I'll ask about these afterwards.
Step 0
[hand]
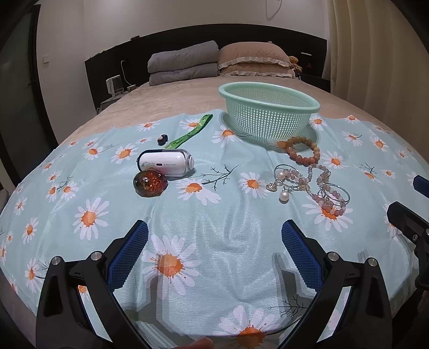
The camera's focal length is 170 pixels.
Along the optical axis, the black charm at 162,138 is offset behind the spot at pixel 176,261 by 16.6 cm.
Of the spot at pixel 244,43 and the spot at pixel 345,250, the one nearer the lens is the spot at pixel 345,250.
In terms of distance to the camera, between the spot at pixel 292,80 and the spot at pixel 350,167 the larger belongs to the spot at pixel 292,80.
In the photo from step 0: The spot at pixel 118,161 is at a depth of 26.3 cm.
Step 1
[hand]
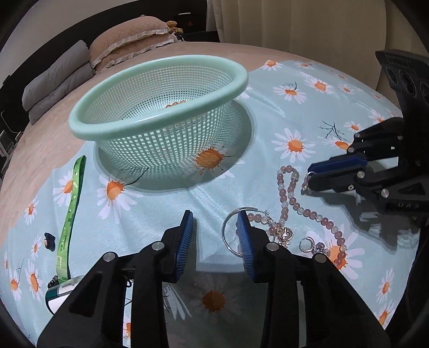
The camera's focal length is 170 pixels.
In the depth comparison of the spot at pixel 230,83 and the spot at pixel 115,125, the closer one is the spot at pixel 115,125.
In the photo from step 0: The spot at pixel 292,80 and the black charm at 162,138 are 119.0 cm apart.
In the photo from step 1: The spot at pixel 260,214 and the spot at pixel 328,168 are 7.3 cm apart.
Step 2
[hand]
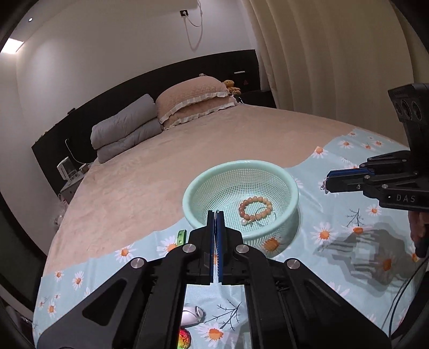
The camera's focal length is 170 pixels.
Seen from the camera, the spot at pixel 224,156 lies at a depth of 58.4 cm.
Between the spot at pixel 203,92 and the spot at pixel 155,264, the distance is 140.2 cm.
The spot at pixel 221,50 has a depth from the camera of 153.1 cm.
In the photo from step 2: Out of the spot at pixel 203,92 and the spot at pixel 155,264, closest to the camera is the spot at pixel 155,264.
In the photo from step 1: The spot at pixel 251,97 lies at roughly 23.7 cm from the camera.
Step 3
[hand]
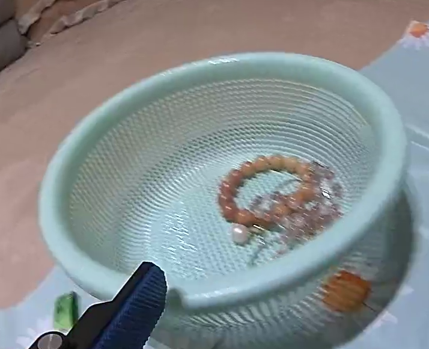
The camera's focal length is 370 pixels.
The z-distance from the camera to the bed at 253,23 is 55.5 cm.
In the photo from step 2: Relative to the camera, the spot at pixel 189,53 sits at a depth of 143.8 cm.
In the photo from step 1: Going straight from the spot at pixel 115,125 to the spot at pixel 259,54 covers 59.0 cm.
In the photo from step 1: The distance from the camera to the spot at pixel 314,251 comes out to 10.2 cm.
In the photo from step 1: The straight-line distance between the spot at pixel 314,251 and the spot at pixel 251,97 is 22.7 cm.
